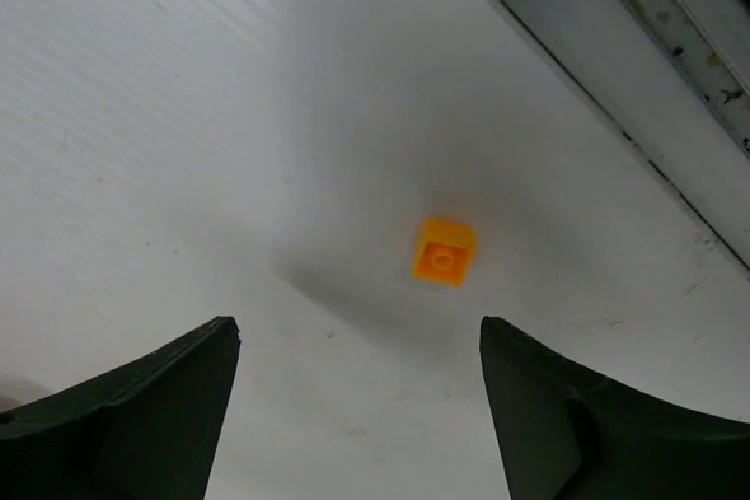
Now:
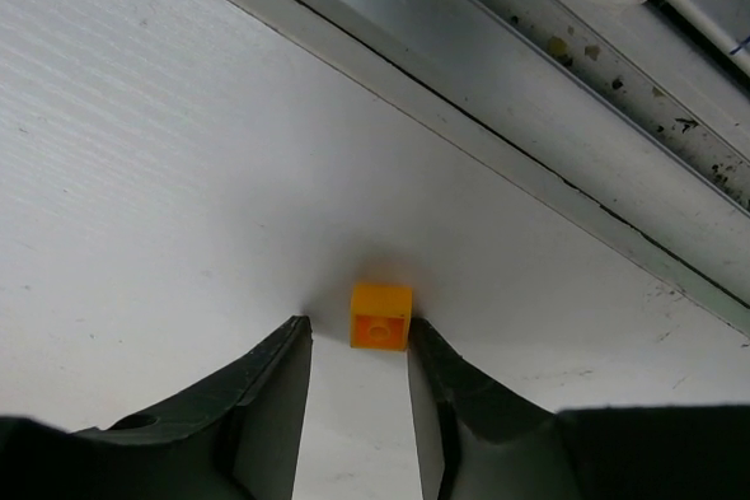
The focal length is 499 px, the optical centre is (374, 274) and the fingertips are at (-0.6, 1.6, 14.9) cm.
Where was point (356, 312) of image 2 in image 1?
[426, 239]
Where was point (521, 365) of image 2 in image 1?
[556, 312]
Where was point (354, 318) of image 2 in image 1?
[422, 246]
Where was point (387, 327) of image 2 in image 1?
[451, 257]
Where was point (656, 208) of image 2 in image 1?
[696, 168]
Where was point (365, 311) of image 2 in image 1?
[435, 239]
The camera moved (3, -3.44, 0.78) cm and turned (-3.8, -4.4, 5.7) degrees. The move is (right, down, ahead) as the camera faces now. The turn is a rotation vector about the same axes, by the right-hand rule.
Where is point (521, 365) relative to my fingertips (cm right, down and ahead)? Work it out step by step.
Same point in image 1: (556, 312)
Lens distortion: small
With the camera's turn undone = (556, 312) rotated by (3.8, 4.4, -5.7) degrees = (602, 259)
Shift in y = 259 − 365 = -106 px
Pixels from centre = 259 − 274 = -15 px
Depth = (focal length × move down − pixels from centre × move ahead) ÷ shift = (499 × (-3.44) − (-15) × 0.78) ÷ (-106) = (-1716.56 − (-11.7)) ÷ (-106) = -1704.86 ÷ (-106) = 16.1 cm
Right of the camera = (x − centre x) × depth ÷ focal length = (521 − 374) × 16.1 ÷ 499 = 4.7 cm
Down from the camera = (y − centre y) × depth ÷ focal length = (365 − 274) × 16.1 ÷ 499 = 2.9 cm
Offset = (right, down, depth) − fingertips = (4.7, 2.9, 16.1) − (-0.6, 1.6, 14.9) = (5.3, 1.3, 1.2) cm
Between the fingers? no
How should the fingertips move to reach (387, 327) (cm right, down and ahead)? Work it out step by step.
Same point in image 1: (451, 257)
Lens distortion: small
With the camera's turn undone = (451, 257) rotated by (3.8, 4.4, -5.7) degrees = (487, 214)
Shift in y = 214 − 327 = -113 px
Pixels from centre = 214 − 274 = -60 px
Depth = (focal length × move down − pixels from centre × move ahead) ÷ shift = (499 × (-3.44) − (-60) × 0.78) ÷ (-113) = (-1716.56 − (-46.8)) ÷ (-113) = -1669.76 ÷ (-113) = 14.8 cm
Right of the camera = (x − centre x) × depth ÷ focal length = (387 − 374) × 14.8 ÷ 499 = 0.4 cm
Down from the camera = (y − centre y) × depth ÷ focal length = (327 − 274) × 14.8 ÷ 499 = 1.6 cm
Offset = (right, down, depth) − fingertips = (0.4, 1.6, 14.8) − (-0.6, 1.6, 14.9) = (1.0, 0.0, -0.1) cm
Between the fingers? yes
